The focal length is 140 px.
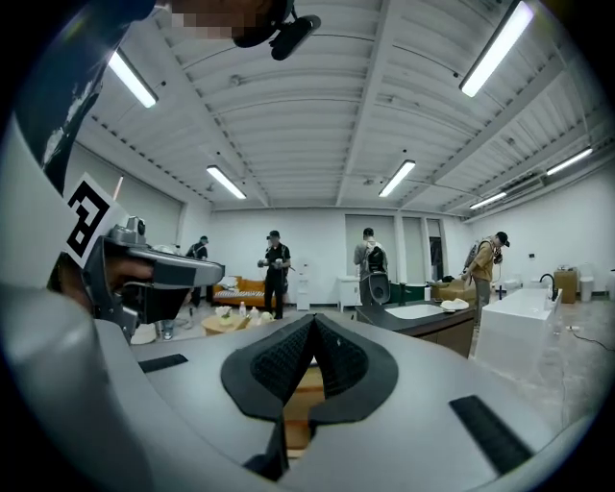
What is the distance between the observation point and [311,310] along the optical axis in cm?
322.5

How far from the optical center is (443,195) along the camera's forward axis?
117.58 inches

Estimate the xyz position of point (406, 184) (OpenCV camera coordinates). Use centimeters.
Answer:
(209.9, -139.4, 285.6)

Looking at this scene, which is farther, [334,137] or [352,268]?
[352,268]

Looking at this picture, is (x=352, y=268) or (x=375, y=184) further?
(x=352, y=268)

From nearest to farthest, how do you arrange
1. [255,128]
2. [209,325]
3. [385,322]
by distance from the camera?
[385,322], [209,325], [255,128]

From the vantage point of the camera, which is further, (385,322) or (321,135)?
(321,135)

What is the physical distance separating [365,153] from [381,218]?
2.319m

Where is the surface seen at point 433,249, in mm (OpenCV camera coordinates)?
(3725, 102, 3819)

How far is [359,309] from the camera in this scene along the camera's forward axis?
1015 millimetres

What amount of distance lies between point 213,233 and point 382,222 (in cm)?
498.3

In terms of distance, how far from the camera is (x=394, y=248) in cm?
383.7

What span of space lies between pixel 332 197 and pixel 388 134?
7.217 feet

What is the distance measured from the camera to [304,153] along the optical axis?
213.5cm

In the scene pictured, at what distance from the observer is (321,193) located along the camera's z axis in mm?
3533

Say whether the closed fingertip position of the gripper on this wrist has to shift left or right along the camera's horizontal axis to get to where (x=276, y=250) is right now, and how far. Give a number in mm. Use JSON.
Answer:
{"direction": "left", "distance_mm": 621}

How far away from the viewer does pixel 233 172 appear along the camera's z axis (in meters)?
2.532

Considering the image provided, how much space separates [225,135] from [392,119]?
2301 millimetres

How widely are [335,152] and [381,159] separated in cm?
82.6

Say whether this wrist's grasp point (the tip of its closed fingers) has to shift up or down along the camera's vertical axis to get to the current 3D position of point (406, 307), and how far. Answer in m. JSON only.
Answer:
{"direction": "down", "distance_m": 0.416}

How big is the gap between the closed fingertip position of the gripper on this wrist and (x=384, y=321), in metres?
0.848

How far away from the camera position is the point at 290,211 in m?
3.925

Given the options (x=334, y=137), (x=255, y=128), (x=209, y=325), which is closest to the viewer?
(x=209, y=325)

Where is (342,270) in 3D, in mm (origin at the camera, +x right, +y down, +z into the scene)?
(711, 625, 3656)

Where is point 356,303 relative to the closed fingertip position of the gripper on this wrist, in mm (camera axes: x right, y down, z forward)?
(967, 1247, 3016)

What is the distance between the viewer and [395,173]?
206.7cm

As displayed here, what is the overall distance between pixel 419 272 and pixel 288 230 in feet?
13.002
